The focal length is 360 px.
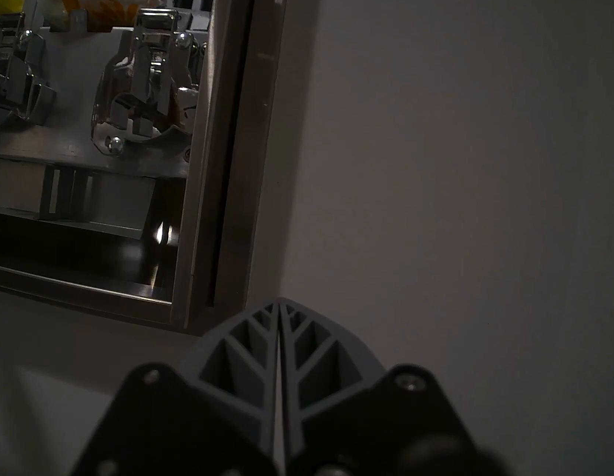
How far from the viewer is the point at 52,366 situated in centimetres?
28.3

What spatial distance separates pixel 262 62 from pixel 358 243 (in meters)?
0.149

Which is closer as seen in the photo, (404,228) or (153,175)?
(153,175)

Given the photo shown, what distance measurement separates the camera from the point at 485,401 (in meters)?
0.283

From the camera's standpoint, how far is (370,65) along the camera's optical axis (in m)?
0.255

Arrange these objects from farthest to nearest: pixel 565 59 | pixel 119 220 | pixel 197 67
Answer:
1. pixel 565 59
2. pixel 119 220
3. pixel 197 67

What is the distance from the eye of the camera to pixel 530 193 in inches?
10.46

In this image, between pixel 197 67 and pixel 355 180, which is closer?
pixel 197 67

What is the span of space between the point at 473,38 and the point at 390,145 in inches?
4.17

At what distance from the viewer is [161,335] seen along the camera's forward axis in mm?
279

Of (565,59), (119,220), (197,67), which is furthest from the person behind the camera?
(565,59)

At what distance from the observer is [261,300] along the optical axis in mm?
272

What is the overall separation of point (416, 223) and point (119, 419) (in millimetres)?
238

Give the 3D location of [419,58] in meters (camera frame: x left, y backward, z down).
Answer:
(-0.085, -0.255, -0.132)

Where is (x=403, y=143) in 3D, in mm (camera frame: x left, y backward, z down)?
(-72, -261, -69)

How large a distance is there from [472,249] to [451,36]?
161 millimetres

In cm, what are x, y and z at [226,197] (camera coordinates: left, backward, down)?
(5.6, -24.7, -2.8)

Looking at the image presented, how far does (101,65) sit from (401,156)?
22.4 cm

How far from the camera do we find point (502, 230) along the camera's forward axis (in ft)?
0.881

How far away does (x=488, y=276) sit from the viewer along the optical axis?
272 millimetres

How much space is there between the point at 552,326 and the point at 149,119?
33.5 cm

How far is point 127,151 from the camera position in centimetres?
22.4
